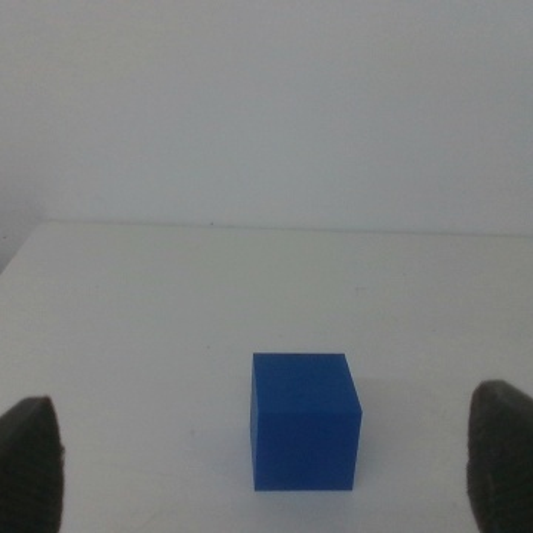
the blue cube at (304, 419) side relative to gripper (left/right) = right
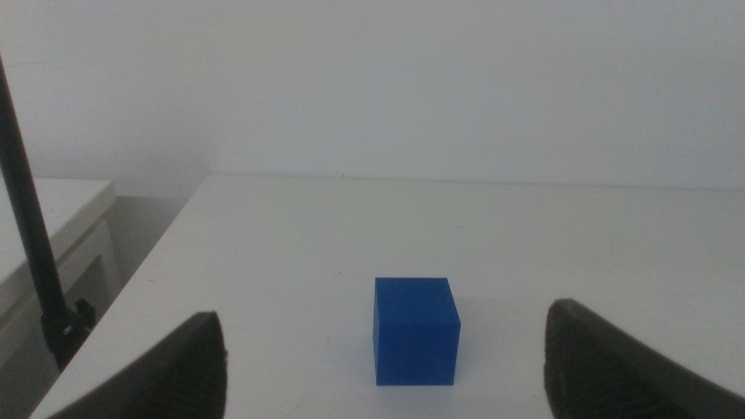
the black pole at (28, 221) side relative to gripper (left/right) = left
